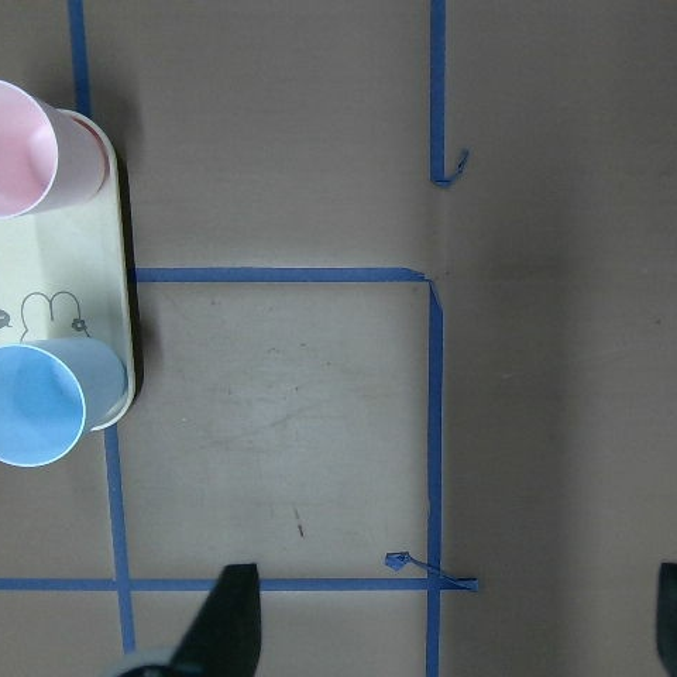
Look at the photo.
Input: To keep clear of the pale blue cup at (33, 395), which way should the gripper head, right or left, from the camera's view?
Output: Right.
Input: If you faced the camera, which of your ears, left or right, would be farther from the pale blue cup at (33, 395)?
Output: Left.
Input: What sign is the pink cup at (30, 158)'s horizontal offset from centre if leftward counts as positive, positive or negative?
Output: Positive.
